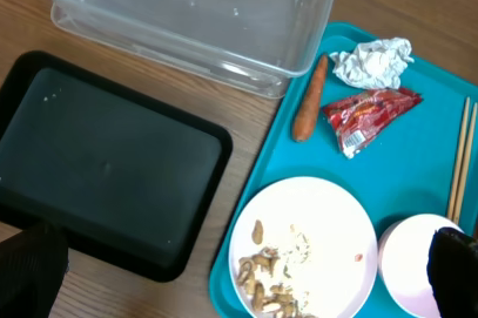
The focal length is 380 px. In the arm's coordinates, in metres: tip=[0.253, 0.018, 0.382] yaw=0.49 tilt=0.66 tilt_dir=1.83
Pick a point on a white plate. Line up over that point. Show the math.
White plate: pixel (303, 202)
Spot straight below the gripper: (191, 192)
Offset right in the picture ~ 0.141 m
Offset up in the picture ~ -0.010 m
Picture right, in the arm's axes = (cos(yaw), sin(yaw)) = (cos(0.49), sin(0.49)) = (0.882, 0.471)
Picture up, in the arm's axes = (-sin(yaw), cos(yaw)) = (-0.471, 0.882)
Move = offset right * picture right + offset up * picture up = 0.141 * (0.882, 0.471) + (-0.010) * (-0.471, 0.882) = (0.129, 0.058) m
Target = tip + move = (0.253, 0.018) + (0.129, 0.058) = (0.382, 0.076) m
Distance to move = sqrt(0.129**2 + 0.058**2) = 0.141 m
Already lined up (within 0.02 m)? 0.141 >= 0.02, so no
